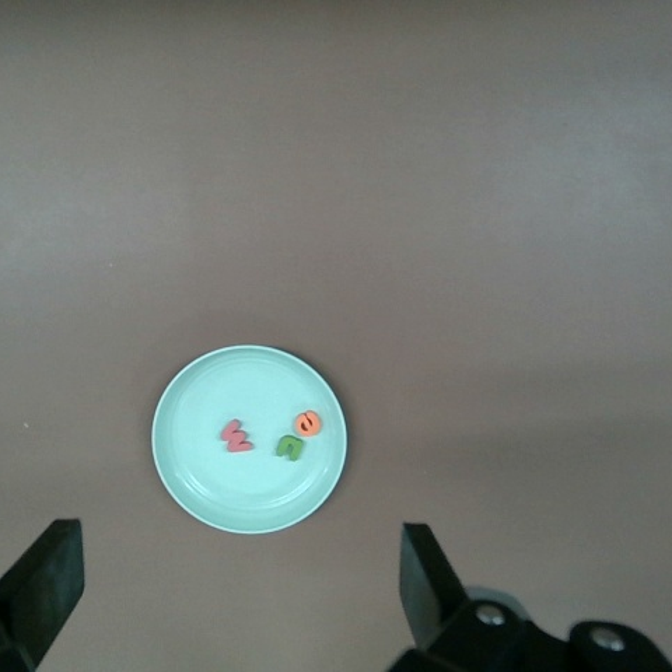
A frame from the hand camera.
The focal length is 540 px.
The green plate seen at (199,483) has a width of 7.9 inches.
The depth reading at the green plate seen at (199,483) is 22.6 inches.
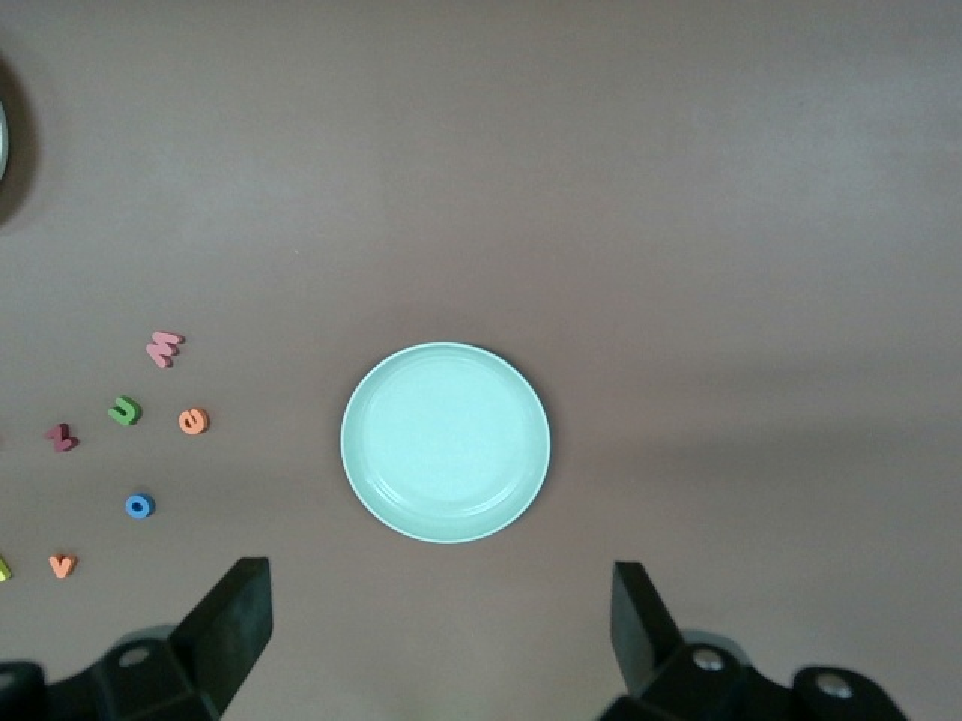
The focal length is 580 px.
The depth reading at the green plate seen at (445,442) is 22.4 inches.
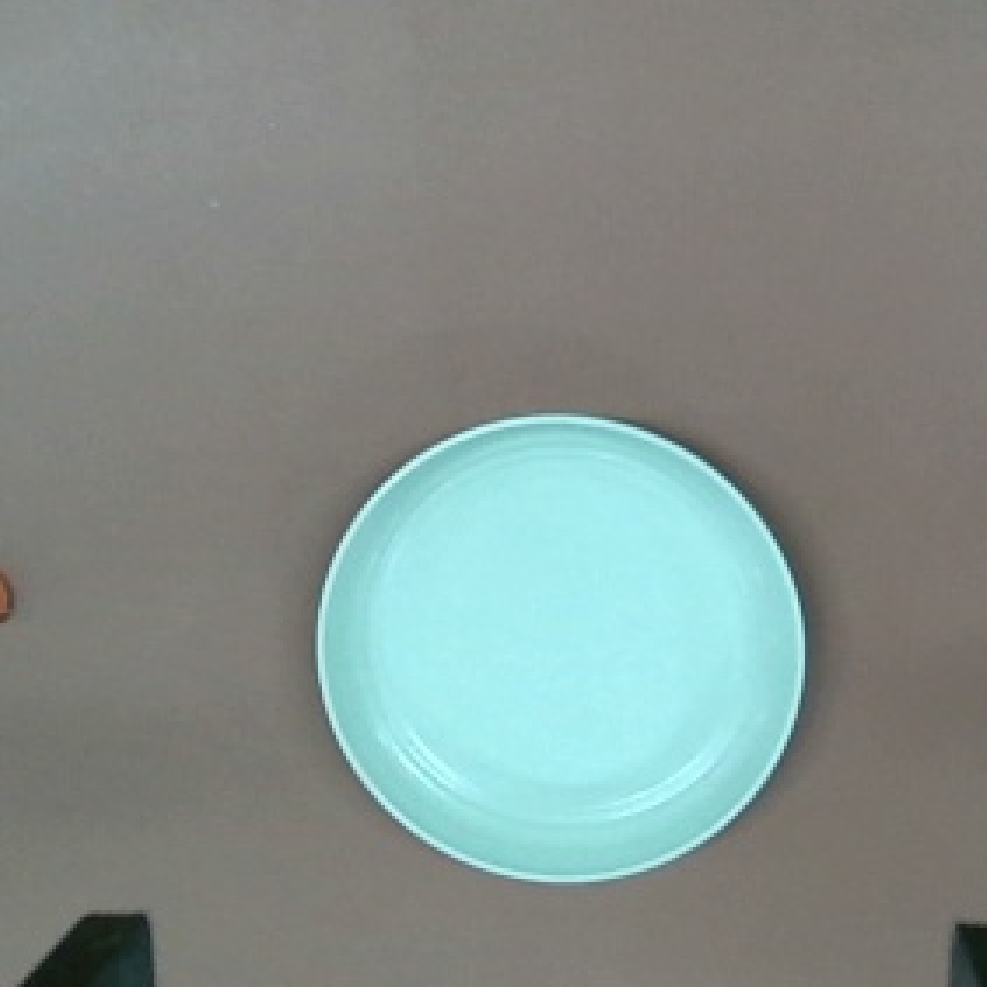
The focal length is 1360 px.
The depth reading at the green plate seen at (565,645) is 22.4 inches.
